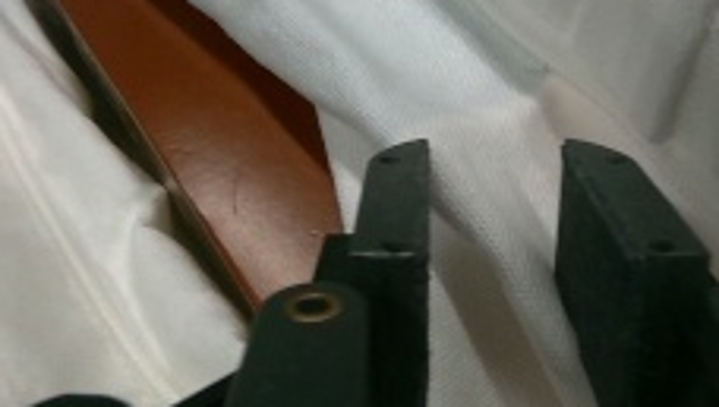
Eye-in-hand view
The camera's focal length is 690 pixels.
> Please report the distance between the lens and the point at 7,187. I need it in centimeters.
18.2
> How far is the point at 411,288 from the point at 288,70 in centimeters?
9.0
> Along the viewing direction, how far away is the point at 74,332 in centimeters?
15.0
> So how far away from us is the point at 288,70 in this picture in centimeters?
15.3
> From where the camera stands, is the point at 411,288 or the point at 111,235 closer?
point at 411,288
